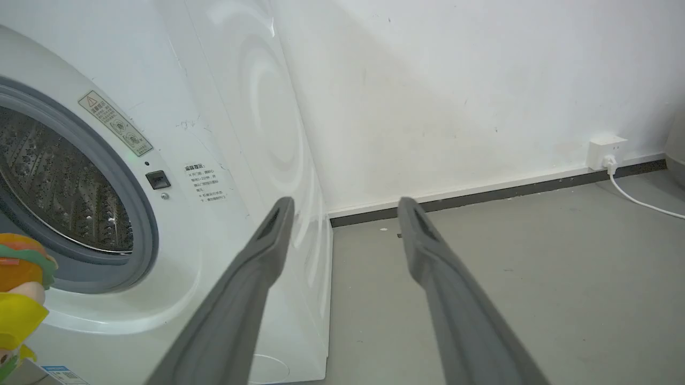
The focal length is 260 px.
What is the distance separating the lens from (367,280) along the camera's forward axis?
2.408 ft

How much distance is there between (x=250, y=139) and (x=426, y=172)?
2.107 ft

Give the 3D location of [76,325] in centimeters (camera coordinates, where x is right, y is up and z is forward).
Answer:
(-47.6, -24.3, 44.7)

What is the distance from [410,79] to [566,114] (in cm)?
49.8

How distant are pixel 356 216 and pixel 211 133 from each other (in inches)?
28.13

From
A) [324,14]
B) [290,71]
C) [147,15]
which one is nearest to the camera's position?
[147,15]

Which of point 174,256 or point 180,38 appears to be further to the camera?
point 174,256

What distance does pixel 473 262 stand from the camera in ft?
2.33

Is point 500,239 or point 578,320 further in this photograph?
point 500,239

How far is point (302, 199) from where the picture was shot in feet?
1.92

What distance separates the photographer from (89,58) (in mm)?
233

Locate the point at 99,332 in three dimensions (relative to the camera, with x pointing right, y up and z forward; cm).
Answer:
(-42.8, -25.3, 44.5)

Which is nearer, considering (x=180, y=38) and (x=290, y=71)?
(x=180, y=38)

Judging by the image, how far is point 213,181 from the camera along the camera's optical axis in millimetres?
294

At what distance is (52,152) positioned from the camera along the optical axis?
0.48 meters

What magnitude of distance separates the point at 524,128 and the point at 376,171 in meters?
0.47

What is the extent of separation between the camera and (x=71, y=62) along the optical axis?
0.23m

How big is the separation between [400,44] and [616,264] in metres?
0.77

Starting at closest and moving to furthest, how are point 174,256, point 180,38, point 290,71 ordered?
point 180,38, point 174,256, point 290,71

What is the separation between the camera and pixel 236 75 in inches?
14.08

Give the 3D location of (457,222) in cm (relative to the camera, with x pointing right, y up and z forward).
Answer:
(38.1, -10.5, 85.8)

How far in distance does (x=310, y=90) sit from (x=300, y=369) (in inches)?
26.51

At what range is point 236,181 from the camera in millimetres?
302
